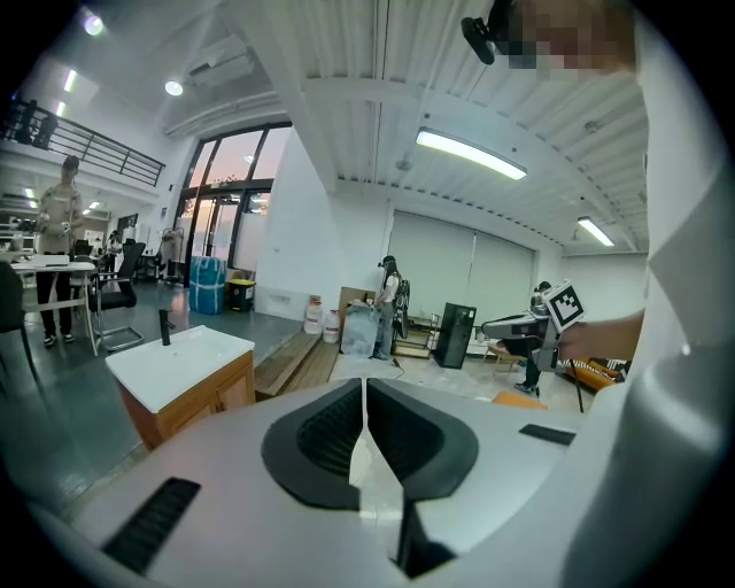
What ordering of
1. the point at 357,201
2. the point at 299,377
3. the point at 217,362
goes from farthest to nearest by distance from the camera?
the point at 357,201, the point at 299,377, the point at 217,362

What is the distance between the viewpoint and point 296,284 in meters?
3.054

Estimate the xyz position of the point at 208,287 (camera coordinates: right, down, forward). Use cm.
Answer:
(-243.0, -13.2, 216.4)

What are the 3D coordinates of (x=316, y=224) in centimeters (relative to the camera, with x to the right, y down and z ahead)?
(-87.5, -130.7, 296.5)

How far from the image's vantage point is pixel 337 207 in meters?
2.934

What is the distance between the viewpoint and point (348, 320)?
2555mm

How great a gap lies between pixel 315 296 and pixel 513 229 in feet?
14.371

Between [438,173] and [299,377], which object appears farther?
[438,173]

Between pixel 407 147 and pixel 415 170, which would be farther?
pixel 415 170

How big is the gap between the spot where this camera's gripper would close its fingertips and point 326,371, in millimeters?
2005

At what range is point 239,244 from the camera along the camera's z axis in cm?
334.1

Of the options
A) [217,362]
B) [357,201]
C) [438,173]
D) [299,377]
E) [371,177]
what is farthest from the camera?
[357,201]

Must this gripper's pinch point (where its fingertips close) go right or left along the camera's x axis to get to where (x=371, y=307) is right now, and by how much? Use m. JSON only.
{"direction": "right", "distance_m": 0.096}

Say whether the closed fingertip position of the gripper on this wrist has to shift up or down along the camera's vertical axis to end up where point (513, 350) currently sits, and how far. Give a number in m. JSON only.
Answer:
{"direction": "down", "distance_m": 0.059}

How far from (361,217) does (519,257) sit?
144.59 inches

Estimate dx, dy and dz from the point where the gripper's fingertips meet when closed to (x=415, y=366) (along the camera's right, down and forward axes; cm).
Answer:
(79.0, 106.4, 244.7)

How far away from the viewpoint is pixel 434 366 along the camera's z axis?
2633mm

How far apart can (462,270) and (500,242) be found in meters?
1.201

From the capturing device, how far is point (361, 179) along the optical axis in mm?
2751

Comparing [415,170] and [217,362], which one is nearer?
[217,362]

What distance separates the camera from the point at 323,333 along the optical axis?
109.65 inches

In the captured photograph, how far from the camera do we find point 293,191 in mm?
2906

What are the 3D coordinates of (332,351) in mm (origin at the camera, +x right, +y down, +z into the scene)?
(-464, 814, 2428)

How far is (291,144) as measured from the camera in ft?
9.156

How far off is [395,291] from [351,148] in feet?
6.846

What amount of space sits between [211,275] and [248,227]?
1.680 meters

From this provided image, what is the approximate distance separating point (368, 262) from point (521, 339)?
112.08 inches
